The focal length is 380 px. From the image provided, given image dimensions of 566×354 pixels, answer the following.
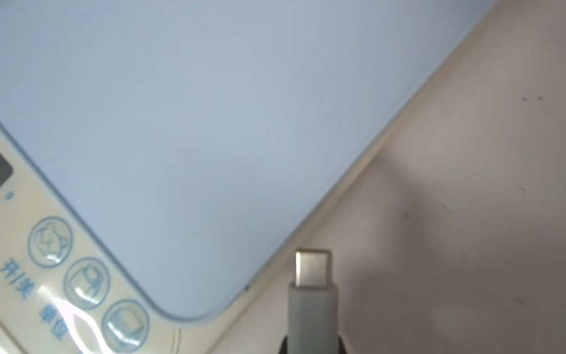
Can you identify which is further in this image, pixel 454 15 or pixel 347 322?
pixel 347 322

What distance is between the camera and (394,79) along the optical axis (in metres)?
0.090

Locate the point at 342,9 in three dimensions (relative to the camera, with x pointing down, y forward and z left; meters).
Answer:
(-0.041, 0.094, -0.016)

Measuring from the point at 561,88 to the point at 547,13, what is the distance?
0.024 m

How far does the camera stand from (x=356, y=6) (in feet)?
0.306

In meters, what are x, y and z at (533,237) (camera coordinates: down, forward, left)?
(0.017, 0.114, -0.078)

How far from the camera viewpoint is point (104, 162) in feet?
0.320

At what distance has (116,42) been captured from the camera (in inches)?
3.92

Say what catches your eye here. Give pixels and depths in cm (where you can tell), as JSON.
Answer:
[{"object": "white USB-C plug", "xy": [312, 300]}, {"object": "pale blue square platform", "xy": [199, 40], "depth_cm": 9.7}]

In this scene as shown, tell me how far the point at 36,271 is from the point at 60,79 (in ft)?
0.166

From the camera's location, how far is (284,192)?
9.1 cm

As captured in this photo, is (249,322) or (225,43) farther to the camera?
(249,322)

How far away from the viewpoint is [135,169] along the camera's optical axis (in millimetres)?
96

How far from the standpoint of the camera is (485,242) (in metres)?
0.115

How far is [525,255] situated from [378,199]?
0.047 meters

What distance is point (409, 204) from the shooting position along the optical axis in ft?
0.385

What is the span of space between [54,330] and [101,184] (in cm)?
4.4
